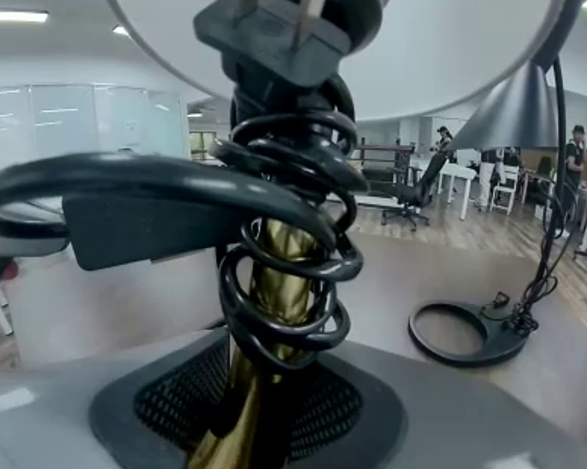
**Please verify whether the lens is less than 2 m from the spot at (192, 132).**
no

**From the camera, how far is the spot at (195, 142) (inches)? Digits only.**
168.6

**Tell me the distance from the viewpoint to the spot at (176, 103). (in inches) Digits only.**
156.2

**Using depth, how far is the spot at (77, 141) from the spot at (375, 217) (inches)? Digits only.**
186.4

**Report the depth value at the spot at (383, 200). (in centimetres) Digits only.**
356.5

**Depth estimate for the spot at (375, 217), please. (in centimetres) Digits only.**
315.3

